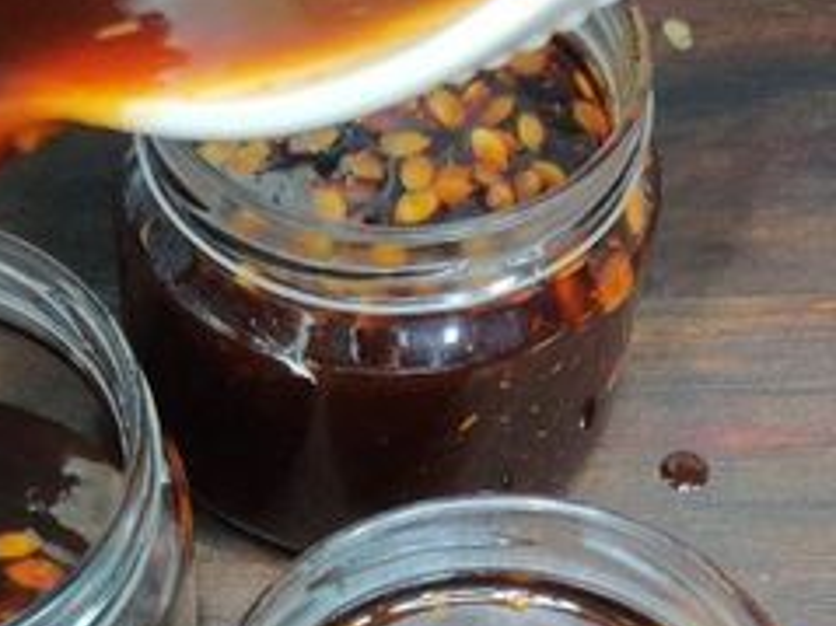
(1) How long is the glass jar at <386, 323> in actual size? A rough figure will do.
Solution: 8 centimeters
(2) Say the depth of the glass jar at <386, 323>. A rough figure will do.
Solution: 58 centimeters
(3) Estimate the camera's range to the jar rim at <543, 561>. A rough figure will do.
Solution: 58 centimeters
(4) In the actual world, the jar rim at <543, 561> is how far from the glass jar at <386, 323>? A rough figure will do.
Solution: 4 centimeters
